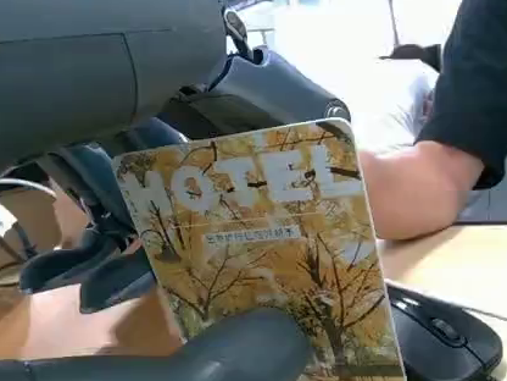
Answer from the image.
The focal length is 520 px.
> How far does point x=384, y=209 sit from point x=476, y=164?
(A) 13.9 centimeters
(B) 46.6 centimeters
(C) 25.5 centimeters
A
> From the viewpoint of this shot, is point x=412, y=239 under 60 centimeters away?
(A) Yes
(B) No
A
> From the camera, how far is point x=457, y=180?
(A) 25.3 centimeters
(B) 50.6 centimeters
B
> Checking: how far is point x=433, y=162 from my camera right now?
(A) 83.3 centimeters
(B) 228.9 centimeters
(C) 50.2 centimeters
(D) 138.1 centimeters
C
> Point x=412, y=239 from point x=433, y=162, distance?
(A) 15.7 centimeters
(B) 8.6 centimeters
B
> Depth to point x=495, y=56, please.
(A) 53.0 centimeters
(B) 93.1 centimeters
A
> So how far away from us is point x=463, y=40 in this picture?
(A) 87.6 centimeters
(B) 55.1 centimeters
B
